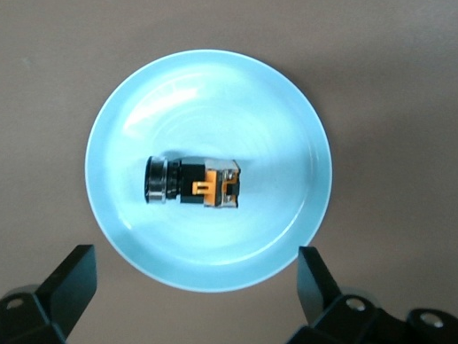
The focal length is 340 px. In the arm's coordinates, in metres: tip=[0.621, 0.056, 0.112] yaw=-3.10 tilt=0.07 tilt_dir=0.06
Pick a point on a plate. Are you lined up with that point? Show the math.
Plate: at (287, 122)
Spot straight below the gripper: (211, 211)
Gap right in the picture ~ 0.057 m
Gap up in the picture ~ 0.062 m
Picture right, in the arm's axes = (cos(yaw), sin(yaw)) = (cos(-3.10), sin(-3.10)) = (-0.999, -0.042)
Picture up, in the arm's axes = (-sin(yaw), cos(yaw)) = (0.042, -0.999)
Move = gap right * picture right + gap up * picture up = 0.057 * (-0.999, -0.042) + 0.062 * (0.042, -0.999) = (-0.054, -0.064) m
New position = tip + move = (0.621, 0.056) + (-0.054, -0.064) = (0.567, -0.008) m
Length of the move = sqrt((-0.054)**2 + (-0.064)**2) = 0.084 m
Lined up (within 0.02 m)? 0.084 >= 0.02, so no
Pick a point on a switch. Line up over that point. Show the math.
Switch: at (192, 183)
Spot straight below the gripper: (211, 211)
Gap right in the picture ~ -0.012 m
Gap up in the picture ~ 0.022 m
Picture right, in the arm's axes = (cos(yaw), sin(yaw)) = (cos(-3.10), sin(-3.10)) = (-0.999, -0.042)
Picture up, in the arm's axes = (-sin(yaw), cos(yaw)) = (0.042, -0.999)
Move = gap right * picture right + gap up * picture up = -0.012 * (-0.999, -0.042) + 0.022 * (0.042, -0.999) = (0.013, -0.021) m
New position = tip + move = (0.621, 0.056) + (0.013, -0.021) = (0.634, 0.035) m
Length of the move = sqrt(0.013**2 + (-0.021)**2) = 0.025 m
Already lined up (within 0.02 m)? 0.025 >= 0.02, so no
